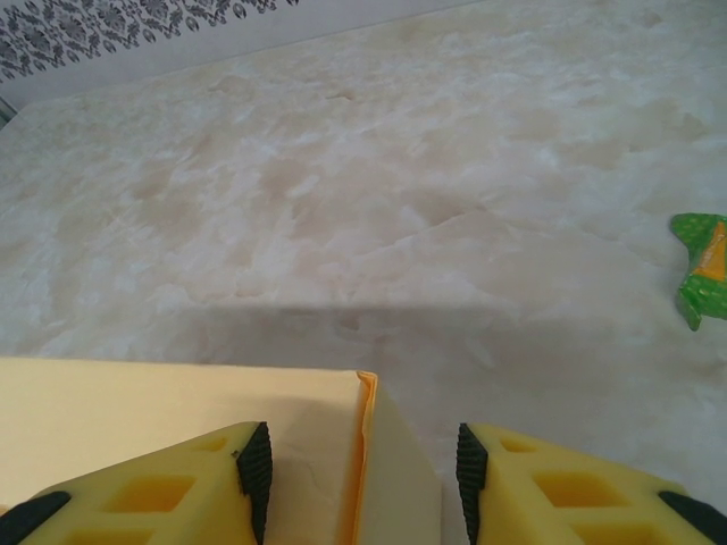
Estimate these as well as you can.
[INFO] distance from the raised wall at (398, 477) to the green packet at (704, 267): 14.6 cm
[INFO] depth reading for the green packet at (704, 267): 17.2 cm
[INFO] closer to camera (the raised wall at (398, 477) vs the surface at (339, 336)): the raised wall at (398, 477)
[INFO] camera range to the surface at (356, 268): 25.4 cm
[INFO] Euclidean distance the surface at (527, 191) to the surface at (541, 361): 10.3 cm
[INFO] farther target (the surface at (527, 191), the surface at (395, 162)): the surface at (395, 162)
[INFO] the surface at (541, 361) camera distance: 19.1 cm
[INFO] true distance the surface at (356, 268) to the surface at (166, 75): 41.4 cm
